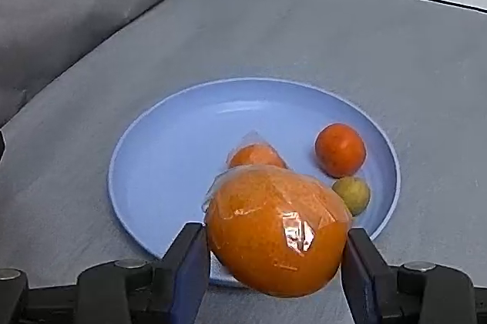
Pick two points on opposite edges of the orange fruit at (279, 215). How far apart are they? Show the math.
True size ≈ 3.1 cm
Edges: (255, 289), (294, 171)
Size in the image = sqrt((294 - 255)^2 + (289 - 171)^2) = 124 px
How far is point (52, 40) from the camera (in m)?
0.444
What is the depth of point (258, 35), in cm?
57.4
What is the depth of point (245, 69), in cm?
52.5
